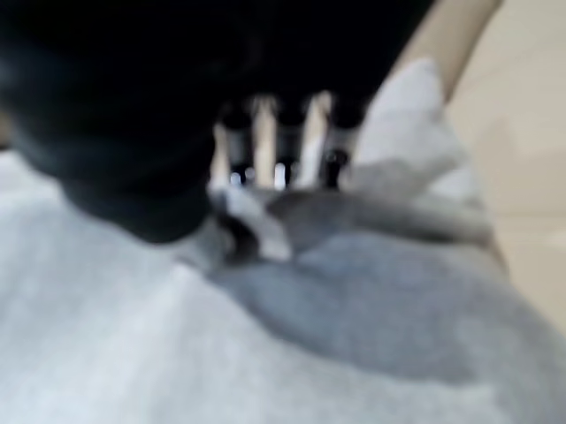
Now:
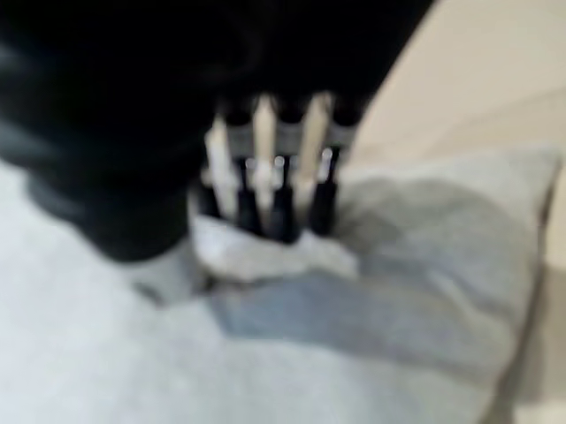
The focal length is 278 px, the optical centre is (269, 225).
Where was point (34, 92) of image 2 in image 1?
on the gripper
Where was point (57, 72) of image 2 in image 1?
on the gripper
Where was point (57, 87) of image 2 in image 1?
on the gripper
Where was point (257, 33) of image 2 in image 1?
on the gripper
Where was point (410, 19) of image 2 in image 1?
on the gripper
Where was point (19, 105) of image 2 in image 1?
on the gripper
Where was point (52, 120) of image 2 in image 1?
on the gripper
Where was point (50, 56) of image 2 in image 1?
on the gripper
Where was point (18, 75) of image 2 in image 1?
on the gripper
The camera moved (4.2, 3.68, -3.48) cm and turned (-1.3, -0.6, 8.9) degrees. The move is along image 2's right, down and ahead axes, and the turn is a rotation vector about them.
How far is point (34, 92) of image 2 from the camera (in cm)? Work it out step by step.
Match in image 1: it moves with the camera, so can't triangulate
Depth: about 5.0 cm
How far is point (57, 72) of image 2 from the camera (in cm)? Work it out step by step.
Match in image 1: it moves with the camera, so can't triangulate
Depth: about 4.8 cm
